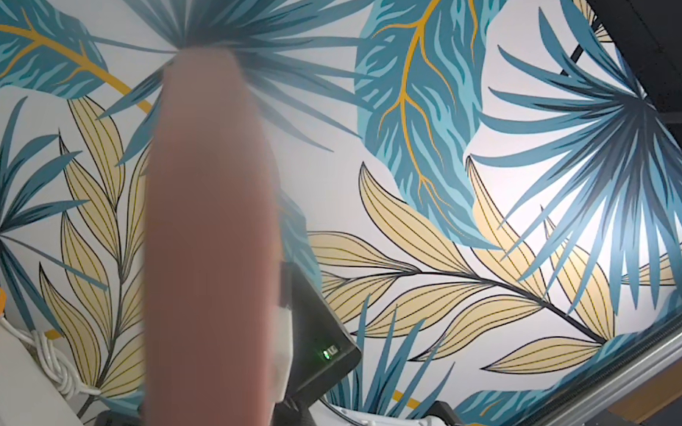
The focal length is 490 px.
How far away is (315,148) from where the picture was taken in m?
0.756

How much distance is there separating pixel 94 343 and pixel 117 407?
0.356 feet

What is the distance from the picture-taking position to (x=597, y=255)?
87.8cm

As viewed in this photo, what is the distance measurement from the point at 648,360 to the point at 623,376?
41 mm

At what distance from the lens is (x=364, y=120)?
0.765 m

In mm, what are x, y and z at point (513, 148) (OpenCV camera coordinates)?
(233, -90, 820)

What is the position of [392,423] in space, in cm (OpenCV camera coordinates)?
(3.7, 16.7, 45.8)

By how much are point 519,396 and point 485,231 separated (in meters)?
0.257

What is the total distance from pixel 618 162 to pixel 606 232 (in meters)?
0.097

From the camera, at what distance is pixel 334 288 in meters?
0.798

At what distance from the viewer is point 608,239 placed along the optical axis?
0.876 metres

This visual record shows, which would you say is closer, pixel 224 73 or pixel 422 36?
pixel 224 73

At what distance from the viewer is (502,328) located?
2.847 feet

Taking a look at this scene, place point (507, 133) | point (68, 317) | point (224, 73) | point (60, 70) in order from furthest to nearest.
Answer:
point (507, 133) → point (68, 317) → point (60, 70) → point (224, 73)

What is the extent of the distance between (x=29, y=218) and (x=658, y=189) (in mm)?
935

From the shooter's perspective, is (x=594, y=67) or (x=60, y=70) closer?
(x=60, y=70)

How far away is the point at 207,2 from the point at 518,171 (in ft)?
1.679

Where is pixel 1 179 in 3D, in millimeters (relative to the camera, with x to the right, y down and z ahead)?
(-523, -47, 658)

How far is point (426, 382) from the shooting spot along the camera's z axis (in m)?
0.858

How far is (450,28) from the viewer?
0.771 meters

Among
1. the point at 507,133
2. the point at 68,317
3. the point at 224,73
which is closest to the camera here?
the point at 224,73

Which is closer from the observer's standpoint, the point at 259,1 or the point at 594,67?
the point at 259,1

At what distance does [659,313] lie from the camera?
3.010ft
